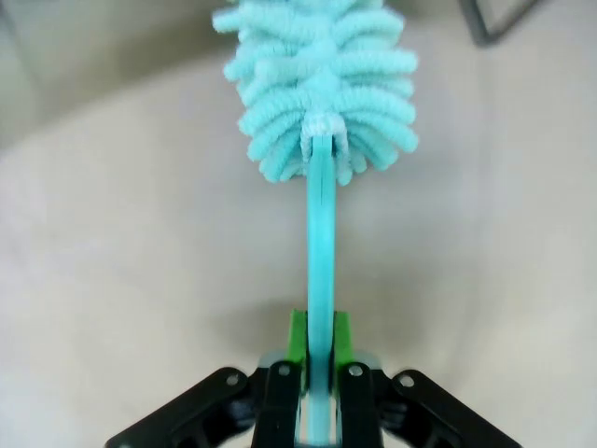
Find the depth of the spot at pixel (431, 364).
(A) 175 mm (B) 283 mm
(A) 175 mm
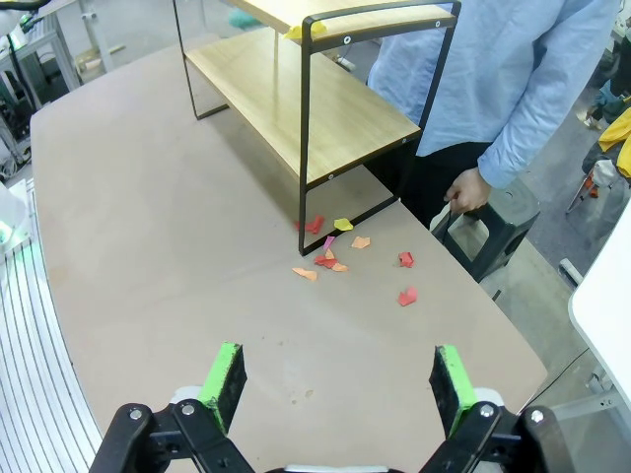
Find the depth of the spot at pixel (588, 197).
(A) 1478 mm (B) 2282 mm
(A) 1478 mm
